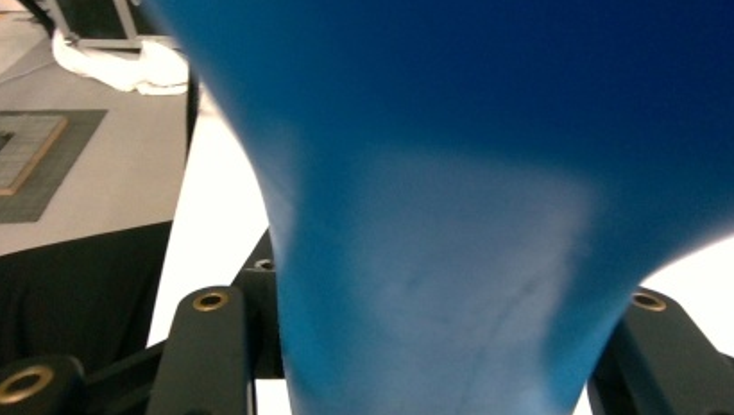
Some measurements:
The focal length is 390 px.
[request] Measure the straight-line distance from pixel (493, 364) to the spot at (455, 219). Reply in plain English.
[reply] Just about 3.1cm.
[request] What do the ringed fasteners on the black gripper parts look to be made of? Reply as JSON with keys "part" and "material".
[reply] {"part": "ringed fasteners", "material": "brass-colored metal"}
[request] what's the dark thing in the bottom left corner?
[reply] part of the black gripper
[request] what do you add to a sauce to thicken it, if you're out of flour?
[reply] a cornstarch slurry
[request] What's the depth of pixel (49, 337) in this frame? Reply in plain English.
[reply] It's 31.6cm away.
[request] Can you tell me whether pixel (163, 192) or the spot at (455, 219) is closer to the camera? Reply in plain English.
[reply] The spot at (455, 219) is the nearer one.
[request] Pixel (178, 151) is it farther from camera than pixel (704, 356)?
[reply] Yep
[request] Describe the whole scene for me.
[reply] A large, smooth blue object very close to the camera fills most of the view, narrowing toward the bottom, with black gripper parts on either side of it. Behind it is a bright white surface. To the left there's a light floor with a dark-bordered rectangular patch, some black material, and a bunched white item near the top.
